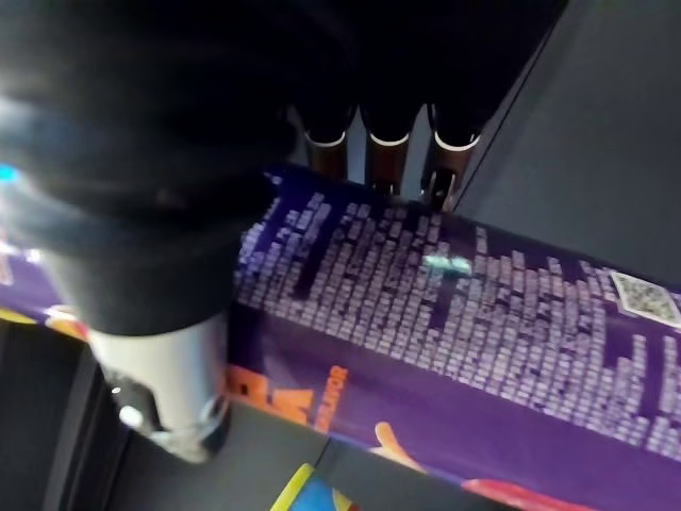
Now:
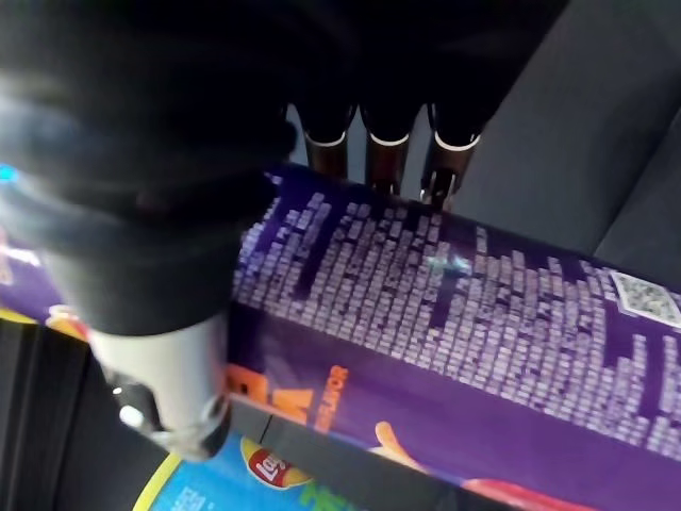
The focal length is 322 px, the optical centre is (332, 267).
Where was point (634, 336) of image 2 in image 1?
moved
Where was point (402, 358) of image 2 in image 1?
moved
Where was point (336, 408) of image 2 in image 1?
moved
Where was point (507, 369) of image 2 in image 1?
moved
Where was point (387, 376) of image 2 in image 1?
moved
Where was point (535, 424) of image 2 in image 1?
moved
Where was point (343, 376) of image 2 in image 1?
moved
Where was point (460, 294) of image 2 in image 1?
moved
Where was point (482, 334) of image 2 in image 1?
moved
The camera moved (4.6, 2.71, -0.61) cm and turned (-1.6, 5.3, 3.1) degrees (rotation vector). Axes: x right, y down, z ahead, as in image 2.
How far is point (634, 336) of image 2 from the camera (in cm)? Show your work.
In image 1: it moved, so can't triangulate
Depth by eye ≈ 8.6 cm
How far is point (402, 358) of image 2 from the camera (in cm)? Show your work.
In image 1: it moved, so can't triangulate
Depth by eye ≈ 8.4 cm
